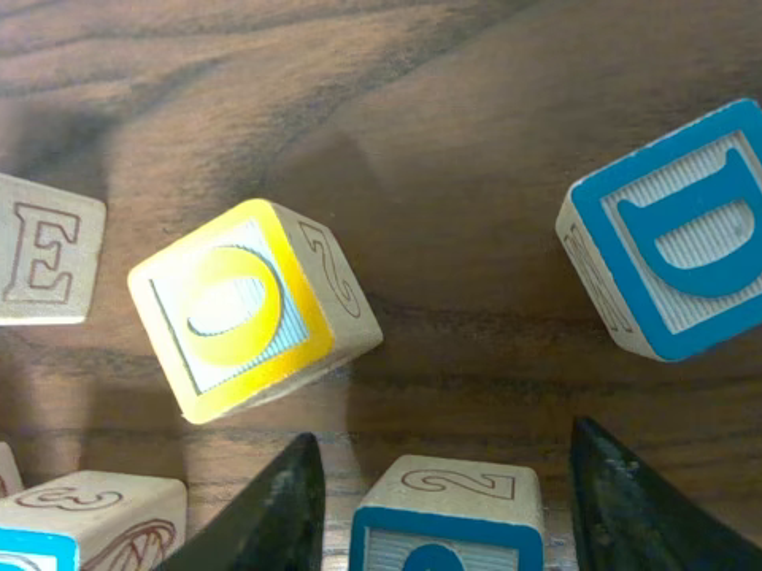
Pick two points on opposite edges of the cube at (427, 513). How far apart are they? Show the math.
Physical size: about 2.9 cm
Edge pixels: (356, 513), (540, 513)
Apparent size = 540 - 356 = 184 px
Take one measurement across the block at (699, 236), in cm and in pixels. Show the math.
Physical size: about 3.0 cm
Edge pixels: (653, 144), (746, 328)
Apparent size = sqrt((746 - 653)^2 + (328 - 144)^2) = 206 px
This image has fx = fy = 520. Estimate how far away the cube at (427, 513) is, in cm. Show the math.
Depth = focal length * physical size / apparent size = 520 * 2.9 / 184 = 8.2 cm
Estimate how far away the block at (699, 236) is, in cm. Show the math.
Depth = focal length * physical size / apparent size = 520 * 3.0 / 206 = 7.6 cm
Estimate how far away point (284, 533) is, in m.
0.06
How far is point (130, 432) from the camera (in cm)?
12.0
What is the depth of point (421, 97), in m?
0.12
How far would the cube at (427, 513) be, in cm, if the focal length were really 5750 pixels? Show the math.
Depth = focal length * physical size / apparent size = 5750 * 2.9 / 184 = 90.6 cm
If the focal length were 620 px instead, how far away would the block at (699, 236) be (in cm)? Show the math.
Depth = focal length * physical size / apparent size = 620 * 3.0 / 206 = 9.0 cm
